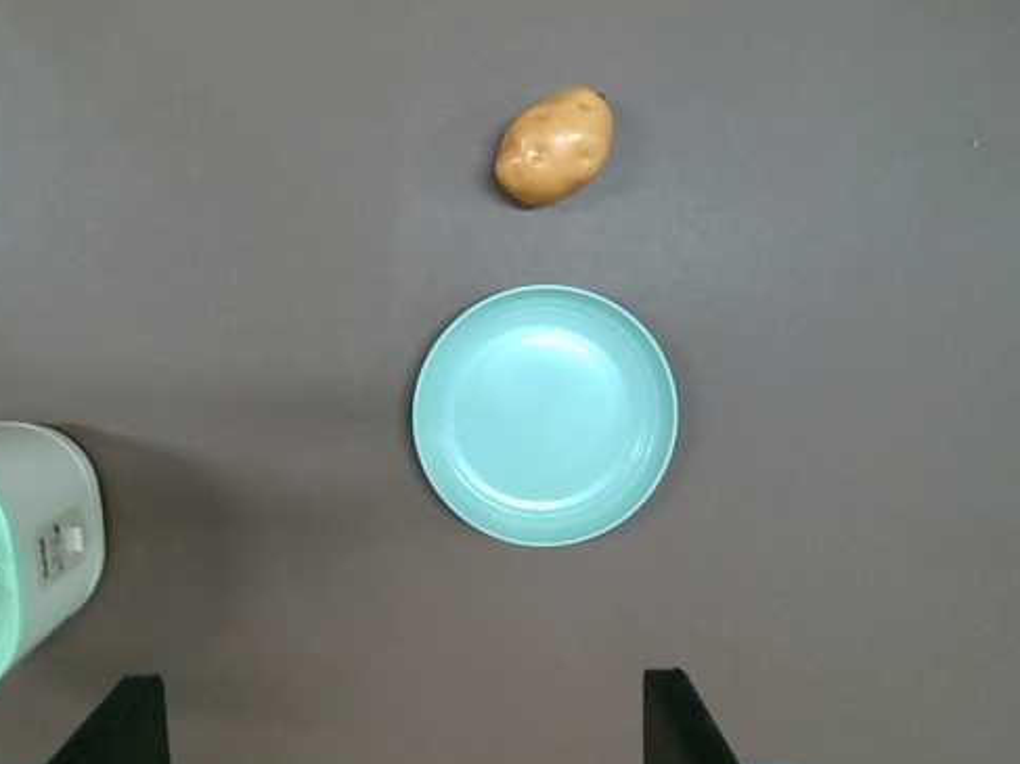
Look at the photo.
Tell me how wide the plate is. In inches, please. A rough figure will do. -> 8 inches
